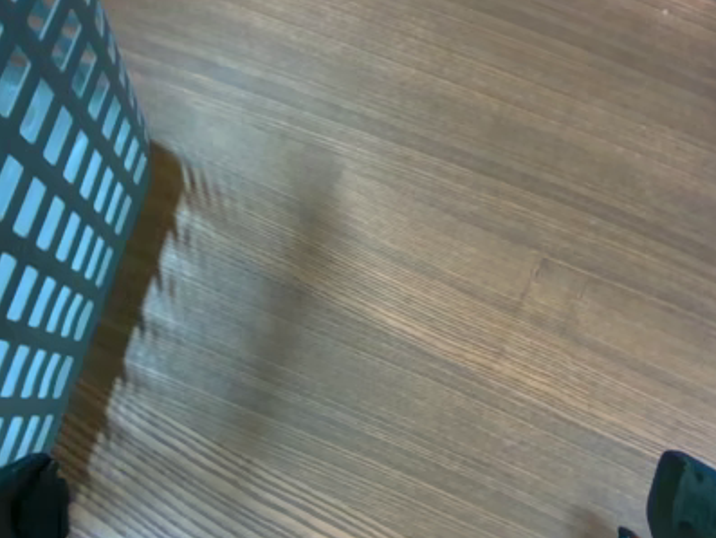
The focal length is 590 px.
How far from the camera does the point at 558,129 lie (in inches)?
18.35

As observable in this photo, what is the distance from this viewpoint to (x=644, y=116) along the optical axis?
0.471m

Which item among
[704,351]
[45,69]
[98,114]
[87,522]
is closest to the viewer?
[45,69]

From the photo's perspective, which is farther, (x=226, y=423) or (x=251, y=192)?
(x=251, y=192)

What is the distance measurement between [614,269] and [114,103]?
0.358m

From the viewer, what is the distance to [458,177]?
452 millimetres

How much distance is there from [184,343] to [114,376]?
0.172 feet

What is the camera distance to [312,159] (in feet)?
1.486

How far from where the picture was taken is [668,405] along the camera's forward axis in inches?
16.16

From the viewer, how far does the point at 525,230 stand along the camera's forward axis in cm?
44.2

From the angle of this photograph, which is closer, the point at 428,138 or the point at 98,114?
the point at 98,114

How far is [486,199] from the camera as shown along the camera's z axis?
44.8 cm

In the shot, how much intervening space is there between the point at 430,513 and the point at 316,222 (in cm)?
21.9

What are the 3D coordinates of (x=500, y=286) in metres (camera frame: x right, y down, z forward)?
(0.105, 0.013, 0.430)

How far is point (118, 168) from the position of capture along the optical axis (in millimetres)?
353

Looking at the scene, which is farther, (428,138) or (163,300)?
(428,138)

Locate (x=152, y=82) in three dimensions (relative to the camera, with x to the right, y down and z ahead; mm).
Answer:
(-164, -149, 467)

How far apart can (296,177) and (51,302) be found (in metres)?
0.201

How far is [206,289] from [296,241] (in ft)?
0.244

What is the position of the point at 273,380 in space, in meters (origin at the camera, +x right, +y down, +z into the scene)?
(-0.059, 0.077, 0.407)

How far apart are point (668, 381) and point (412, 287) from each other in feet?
0.640

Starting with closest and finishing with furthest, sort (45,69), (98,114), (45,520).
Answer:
(45,520), (45,69), (98,114)

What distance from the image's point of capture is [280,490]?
0.388 metres
